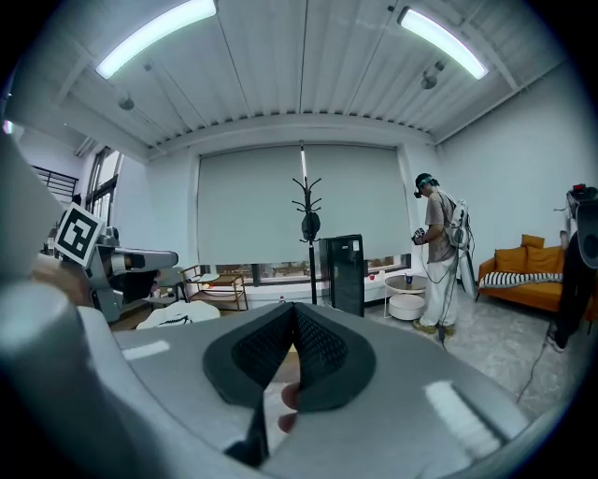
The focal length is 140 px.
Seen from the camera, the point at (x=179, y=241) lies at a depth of 1.73 metres.
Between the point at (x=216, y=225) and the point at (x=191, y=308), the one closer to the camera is the point at (x=191, y=308).
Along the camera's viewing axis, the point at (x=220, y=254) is 1.91 metres out.
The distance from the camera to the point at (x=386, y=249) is 1.92 metres.
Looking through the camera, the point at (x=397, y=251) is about 1.92 metres away.
